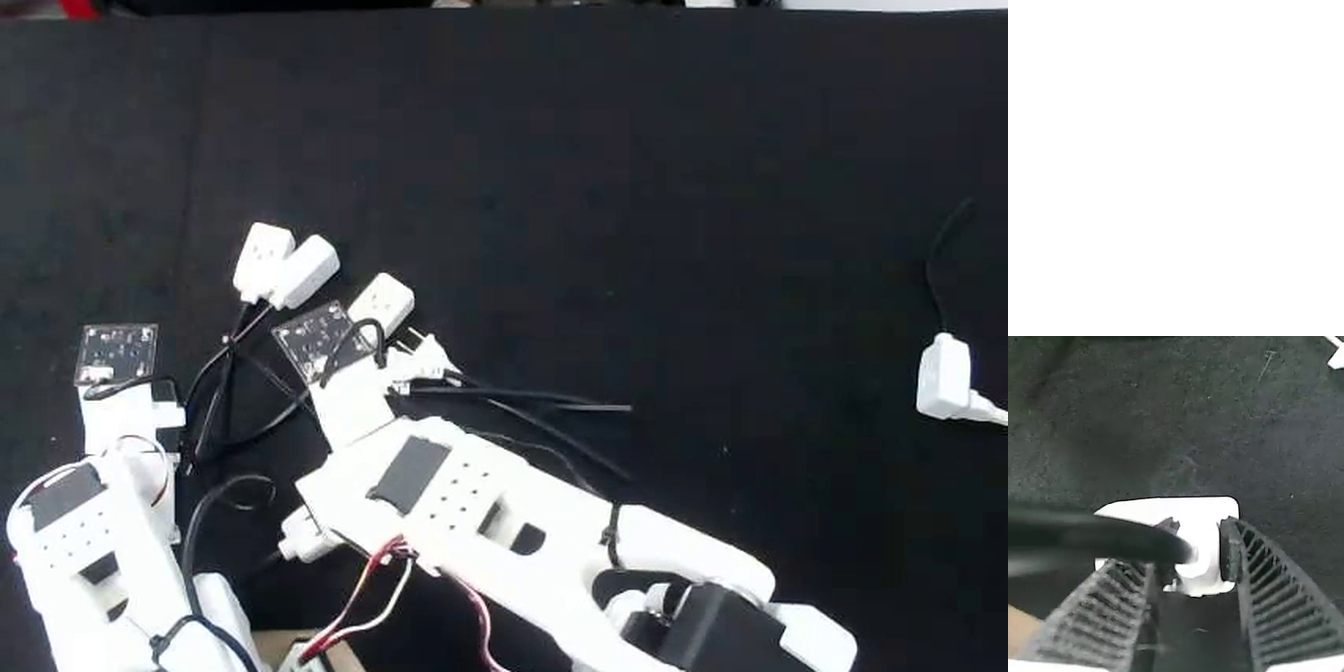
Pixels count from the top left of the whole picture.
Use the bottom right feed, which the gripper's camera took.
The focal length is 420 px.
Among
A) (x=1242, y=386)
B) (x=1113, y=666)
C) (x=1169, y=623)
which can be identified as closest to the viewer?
(x=1113, y=666)

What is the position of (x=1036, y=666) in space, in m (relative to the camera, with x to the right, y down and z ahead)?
(-0.025, 0.029, 0.080)

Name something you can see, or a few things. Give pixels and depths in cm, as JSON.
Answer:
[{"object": "white connector block", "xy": [1163, 510], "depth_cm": 14.1}]

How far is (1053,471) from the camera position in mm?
149

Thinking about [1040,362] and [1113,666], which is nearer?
[1113,666]

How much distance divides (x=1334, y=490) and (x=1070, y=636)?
83 mm

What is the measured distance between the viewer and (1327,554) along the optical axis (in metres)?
0.130

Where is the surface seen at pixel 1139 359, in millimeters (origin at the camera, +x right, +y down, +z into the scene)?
(-11, -45, 131)

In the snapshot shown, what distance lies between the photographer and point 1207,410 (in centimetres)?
12.9

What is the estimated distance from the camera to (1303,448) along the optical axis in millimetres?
124

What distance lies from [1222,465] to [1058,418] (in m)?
0.057

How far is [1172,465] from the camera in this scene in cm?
13.7

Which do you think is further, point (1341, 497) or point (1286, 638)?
point (1341, 497)

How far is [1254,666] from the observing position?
81 mm

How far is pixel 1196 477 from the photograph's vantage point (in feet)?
0.446

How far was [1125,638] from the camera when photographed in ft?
0.291

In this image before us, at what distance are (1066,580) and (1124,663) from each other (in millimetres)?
82
